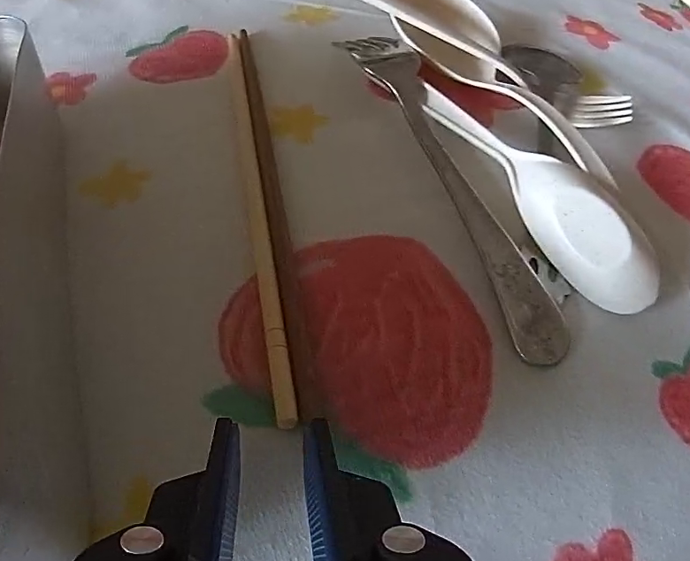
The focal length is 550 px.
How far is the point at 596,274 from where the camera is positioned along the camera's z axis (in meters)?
0.157

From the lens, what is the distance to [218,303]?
15.8 cm

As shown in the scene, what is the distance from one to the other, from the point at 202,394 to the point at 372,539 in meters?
0.077

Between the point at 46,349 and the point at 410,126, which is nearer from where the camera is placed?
the point at 46,349

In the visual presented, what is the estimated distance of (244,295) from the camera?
6.34 inches

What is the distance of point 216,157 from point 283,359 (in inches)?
3.52

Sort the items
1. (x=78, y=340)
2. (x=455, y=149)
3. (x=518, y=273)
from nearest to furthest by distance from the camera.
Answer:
1. (x=78, y=340)
2. (x=518, y=273)
3. (x=455, y=149)

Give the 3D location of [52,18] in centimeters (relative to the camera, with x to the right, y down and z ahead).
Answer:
(-17.1, -16.3, 26.7)

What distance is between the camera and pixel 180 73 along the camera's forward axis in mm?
227

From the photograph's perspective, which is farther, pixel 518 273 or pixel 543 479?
pixel 518 273

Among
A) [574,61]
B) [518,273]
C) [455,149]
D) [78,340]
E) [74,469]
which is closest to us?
[74,469]

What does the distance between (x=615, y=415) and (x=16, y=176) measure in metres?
0.182

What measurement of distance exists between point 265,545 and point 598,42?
299 mm

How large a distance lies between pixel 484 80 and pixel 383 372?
5.43 inches

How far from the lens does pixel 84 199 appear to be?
18.0 centimetres

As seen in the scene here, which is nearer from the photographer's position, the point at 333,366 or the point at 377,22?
the point at 333,366

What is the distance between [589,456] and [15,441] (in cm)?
14.2

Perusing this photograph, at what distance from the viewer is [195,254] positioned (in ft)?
0.552

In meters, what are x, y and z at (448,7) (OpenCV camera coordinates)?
(0.052, -0.128, 0.231)

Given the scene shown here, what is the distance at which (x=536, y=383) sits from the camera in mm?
149

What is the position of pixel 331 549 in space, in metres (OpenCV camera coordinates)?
(-0.001, 0.041, 0.077)

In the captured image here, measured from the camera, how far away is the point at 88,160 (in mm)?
193

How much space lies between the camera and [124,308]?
156mm
